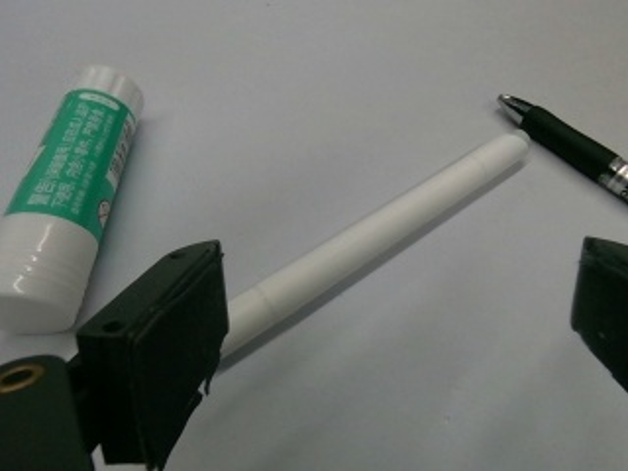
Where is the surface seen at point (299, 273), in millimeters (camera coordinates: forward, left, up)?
(129, 4, -11)

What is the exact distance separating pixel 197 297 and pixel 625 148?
0.182 meters

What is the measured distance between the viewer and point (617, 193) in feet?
0.492

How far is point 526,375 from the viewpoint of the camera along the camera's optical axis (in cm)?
11.7

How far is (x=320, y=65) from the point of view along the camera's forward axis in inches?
8.11

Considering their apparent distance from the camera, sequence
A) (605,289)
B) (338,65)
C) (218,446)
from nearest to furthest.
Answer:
1. (605,289)
2. (218,446)
3. (338,65)

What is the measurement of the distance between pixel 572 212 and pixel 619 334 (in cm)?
8.9

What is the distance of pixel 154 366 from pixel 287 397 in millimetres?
61

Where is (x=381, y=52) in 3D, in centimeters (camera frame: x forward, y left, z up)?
(21.1, -3.4, 9.2)

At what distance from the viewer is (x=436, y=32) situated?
8.67 inches

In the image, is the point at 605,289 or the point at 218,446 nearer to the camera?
the point at 605,289

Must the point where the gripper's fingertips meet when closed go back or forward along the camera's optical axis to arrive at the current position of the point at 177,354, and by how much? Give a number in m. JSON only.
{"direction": "back", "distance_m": 0.040}

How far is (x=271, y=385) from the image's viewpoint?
0.396 feet

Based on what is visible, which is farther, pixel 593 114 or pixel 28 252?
pixel 593 114

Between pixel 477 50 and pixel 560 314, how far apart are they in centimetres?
14.7

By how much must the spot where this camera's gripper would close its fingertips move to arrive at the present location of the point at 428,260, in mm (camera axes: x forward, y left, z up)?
(29, -19, -1)

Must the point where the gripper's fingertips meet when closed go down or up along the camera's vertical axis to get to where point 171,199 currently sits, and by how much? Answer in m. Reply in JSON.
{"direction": "up", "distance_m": 0.021}

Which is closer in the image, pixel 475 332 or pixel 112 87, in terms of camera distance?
pixel 475 332

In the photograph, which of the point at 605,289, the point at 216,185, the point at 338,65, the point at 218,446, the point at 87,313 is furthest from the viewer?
the point at 338,65

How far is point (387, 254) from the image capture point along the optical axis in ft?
0.470

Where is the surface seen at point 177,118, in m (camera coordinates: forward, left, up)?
(0.187, 0.057, 0.050)

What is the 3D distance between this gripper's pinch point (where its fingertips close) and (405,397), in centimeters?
3.8

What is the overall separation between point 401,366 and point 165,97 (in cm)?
15.3

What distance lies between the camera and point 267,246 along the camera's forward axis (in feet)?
0.484

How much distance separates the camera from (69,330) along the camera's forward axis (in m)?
0.133

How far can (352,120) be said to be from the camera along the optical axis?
18.2 centimetres

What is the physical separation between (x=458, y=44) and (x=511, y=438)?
0.187 metres
